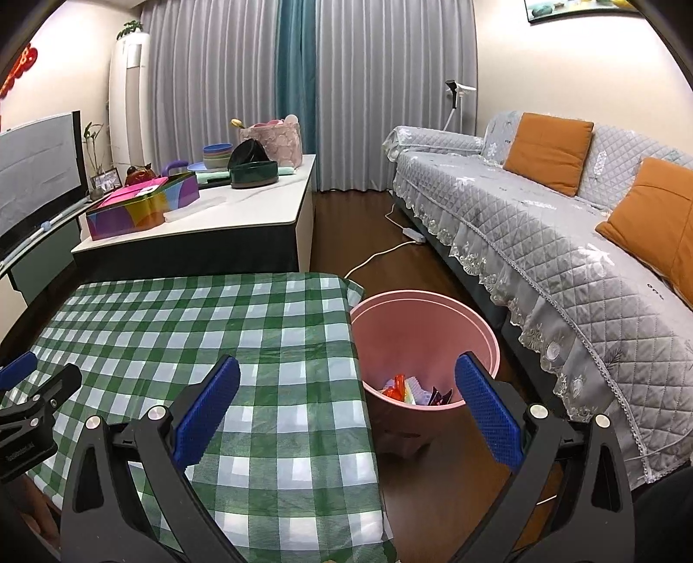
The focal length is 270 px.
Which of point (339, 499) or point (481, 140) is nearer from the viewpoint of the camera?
point (339, 499)

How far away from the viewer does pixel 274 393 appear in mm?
265

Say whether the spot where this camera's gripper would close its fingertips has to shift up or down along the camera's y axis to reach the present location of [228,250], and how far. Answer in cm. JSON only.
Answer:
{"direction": "up", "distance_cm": 9.5}

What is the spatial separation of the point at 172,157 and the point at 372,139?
1.784 m

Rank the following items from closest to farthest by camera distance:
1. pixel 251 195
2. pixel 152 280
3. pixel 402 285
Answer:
1. pixel 152 280
2. pixel 251 195
3. pixel 402 285

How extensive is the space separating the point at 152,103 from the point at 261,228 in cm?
242.2

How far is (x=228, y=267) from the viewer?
0.448m

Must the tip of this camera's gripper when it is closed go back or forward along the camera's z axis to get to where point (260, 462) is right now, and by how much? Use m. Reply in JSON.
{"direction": "forward", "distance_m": 0.067}

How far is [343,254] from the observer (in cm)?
121.7

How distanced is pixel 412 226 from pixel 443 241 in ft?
1.720

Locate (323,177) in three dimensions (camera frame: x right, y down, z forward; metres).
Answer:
(-0.194, -0.921, 2.156)

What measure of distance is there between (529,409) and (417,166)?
1365 mm

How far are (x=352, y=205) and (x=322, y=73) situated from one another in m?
1.160

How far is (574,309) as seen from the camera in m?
0.372

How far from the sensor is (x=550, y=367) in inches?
16.92

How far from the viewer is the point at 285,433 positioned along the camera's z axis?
0.739 ft

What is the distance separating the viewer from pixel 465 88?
4.987ft

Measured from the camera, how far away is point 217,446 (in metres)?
0.204

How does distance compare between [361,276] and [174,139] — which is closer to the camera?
[361,276]

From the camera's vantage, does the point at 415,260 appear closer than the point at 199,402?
No

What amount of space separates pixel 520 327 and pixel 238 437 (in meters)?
0.646

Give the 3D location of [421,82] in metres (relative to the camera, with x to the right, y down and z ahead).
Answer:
(0.633, -1.711, 1.702)

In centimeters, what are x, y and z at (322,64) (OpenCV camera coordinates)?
(-18.7, -176.0, 158.1)

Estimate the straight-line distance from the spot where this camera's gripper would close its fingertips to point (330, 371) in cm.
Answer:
17.3

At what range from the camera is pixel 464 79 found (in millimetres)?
1661

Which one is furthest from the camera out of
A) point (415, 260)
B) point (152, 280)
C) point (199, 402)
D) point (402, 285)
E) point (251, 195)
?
point (415, 260)

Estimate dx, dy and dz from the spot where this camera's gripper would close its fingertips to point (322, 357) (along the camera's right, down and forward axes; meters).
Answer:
(-0.029, 0.050, 0.178)
